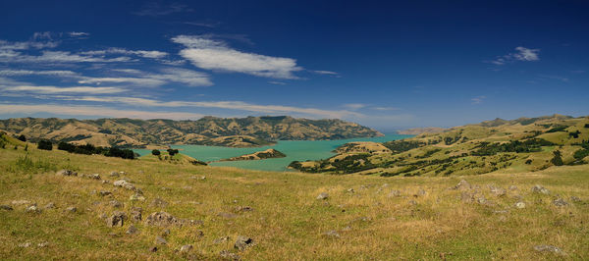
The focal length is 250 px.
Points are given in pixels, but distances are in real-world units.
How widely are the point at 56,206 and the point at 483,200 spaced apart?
3122 cm

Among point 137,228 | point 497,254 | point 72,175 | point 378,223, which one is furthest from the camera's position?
point 72,175

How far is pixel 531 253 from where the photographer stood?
454 inches

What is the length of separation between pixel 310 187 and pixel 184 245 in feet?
68.5

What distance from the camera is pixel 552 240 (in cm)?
1276

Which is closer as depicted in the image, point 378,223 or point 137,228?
point 137,228

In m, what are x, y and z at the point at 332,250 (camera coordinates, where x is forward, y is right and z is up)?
(12.80, 1.94, -6.19)

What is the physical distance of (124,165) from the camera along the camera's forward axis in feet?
134

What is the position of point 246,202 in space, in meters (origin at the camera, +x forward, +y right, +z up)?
(23.53, -4.50, -6.82)

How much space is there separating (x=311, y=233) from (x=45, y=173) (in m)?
27.9

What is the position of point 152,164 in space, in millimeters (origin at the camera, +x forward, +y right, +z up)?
(46719, -26632, -6359)

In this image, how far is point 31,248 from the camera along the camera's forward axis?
10633mm

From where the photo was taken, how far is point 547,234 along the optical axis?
1358 centimetres

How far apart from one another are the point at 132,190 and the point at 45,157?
2555 centimetres

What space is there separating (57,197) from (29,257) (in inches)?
411

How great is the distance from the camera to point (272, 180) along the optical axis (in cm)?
3888

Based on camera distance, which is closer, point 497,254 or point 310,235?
point 497,254

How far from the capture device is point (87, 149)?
58531 mm

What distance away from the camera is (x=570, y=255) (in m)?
11.1

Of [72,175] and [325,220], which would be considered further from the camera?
[72,175]

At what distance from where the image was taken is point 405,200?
72.5 ft

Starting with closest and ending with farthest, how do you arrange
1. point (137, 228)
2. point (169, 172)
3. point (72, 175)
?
point (137, 228) < point (72, 175) < point (169, 172)

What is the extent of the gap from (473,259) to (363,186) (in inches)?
792
